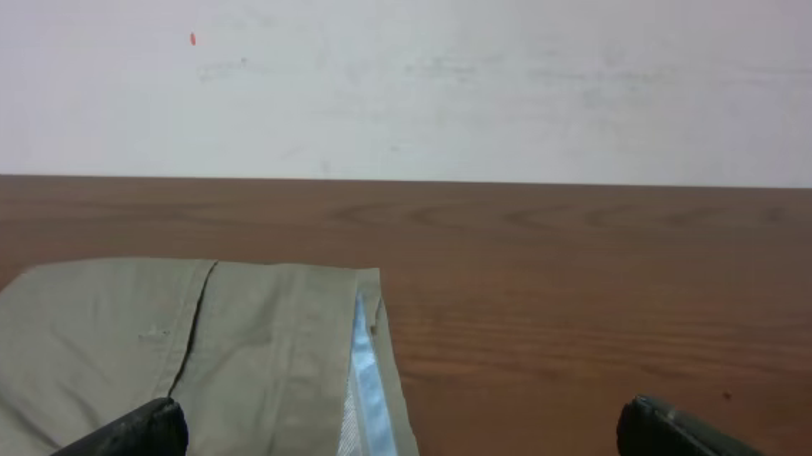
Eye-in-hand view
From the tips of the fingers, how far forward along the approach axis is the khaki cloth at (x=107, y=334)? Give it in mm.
~173 mm
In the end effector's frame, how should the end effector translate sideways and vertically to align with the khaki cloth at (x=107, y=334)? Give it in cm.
left by 19.1 cm and down by 10.3 cm
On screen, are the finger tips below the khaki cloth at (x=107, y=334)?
yes
